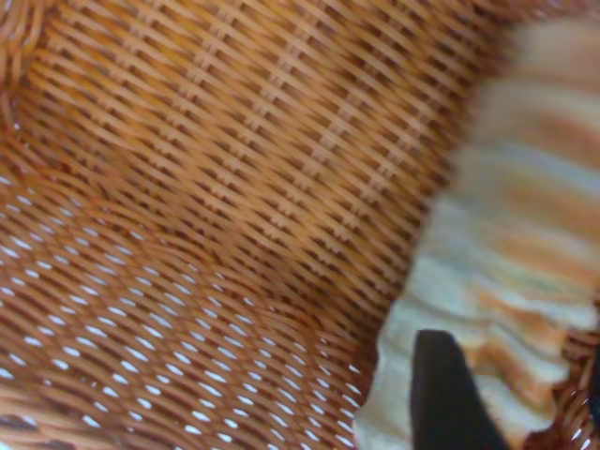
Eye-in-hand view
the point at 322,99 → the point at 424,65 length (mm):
38
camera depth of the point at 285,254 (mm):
227
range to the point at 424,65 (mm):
205
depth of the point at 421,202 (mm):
218
